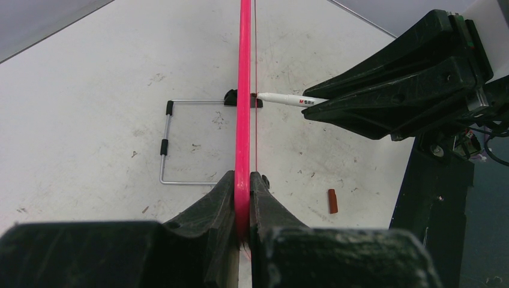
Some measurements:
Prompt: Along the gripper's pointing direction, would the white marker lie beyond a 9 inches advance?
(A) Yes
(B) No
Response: B

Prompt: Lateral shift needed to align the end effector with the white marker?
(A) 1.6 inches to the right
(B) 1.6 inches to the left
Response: A

